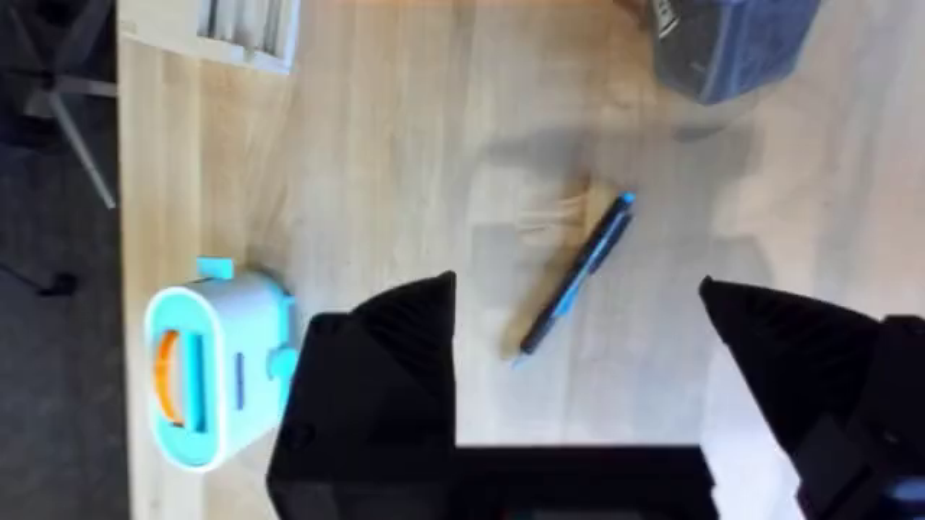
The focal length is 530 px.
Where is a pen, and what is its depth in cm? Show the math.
Position in the image: (614, 221)
Edge pixels: (513, 363), (633, 195)
Span in pixels = sqrt((633 - 513)^2 + (363 - 195)^2) = 206 px
True span ≈ 14.6 cm
Distance from the camera = focal length * true span / span in pixels = 530 * 14.6 / 206 = 37.6 cm
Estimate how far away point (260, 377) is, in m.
0.40
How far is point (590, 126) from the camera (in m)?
0.35
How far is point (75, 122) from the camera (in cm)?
145.9
